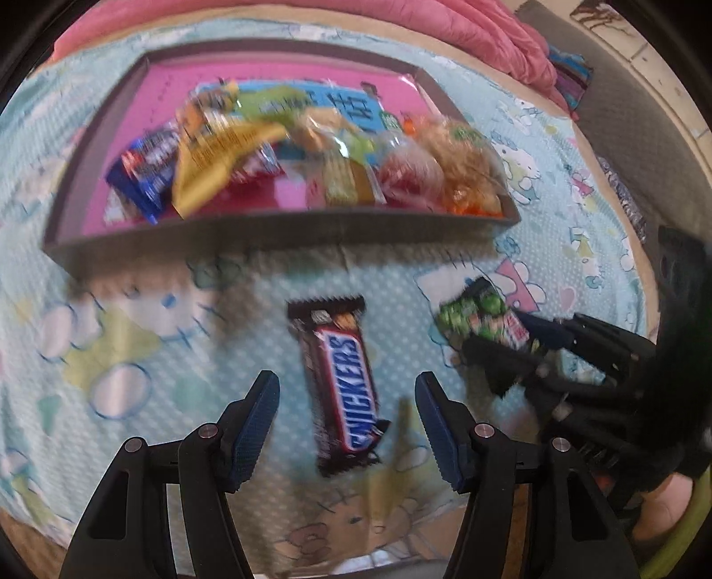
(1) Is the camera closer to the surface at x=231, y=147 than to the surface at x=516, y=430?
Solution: Yes
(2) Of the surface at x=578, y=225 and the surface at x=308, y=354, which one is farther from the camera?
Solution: The surface at x=578, y=225
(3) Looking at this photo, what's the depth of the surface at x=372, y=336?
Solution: About 14.5 centimeters
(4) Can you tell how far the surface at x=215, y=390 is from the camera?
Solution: About 11.1 centimeters
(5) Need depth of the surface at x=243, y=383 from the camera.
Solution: About 11.6 centimeters
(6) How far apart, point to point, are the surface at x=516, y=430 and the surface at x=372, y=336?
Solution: About 12.8 centimeters
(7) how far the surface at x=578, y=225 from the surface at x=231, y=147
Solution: About 42.4 centimeters
